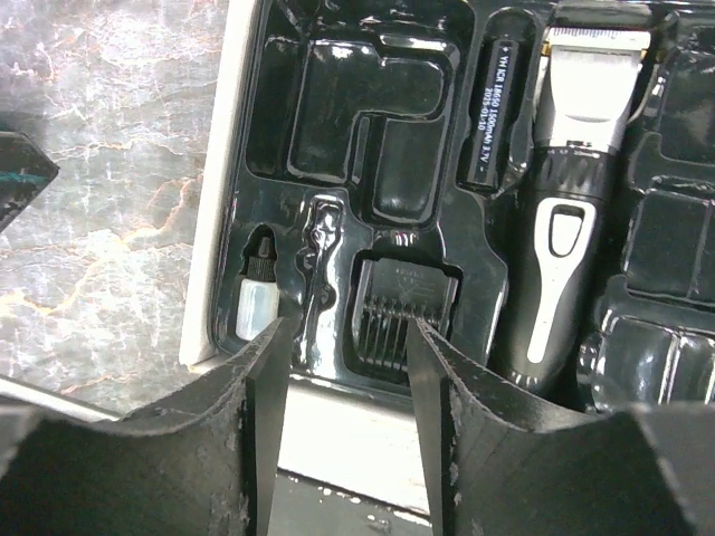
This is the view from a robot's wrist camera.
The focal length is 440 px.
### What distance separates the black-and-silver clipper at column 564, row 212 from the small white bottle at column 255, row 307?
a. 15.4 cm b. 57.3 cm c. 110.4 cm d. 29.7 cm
a

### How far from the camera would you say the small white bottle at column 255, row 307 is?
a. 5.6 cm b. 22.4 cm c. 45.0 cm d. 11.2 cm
b

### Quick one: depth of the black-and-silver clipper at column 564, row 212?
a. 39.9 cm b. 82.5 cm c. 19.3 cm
c

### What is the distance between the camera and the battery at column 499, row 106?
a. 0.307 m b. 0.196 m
b

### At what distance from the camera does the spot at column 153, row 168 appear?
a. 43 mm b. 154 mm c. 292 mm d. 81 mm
c

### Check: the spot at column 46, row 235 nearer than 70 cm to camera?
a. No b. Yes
b

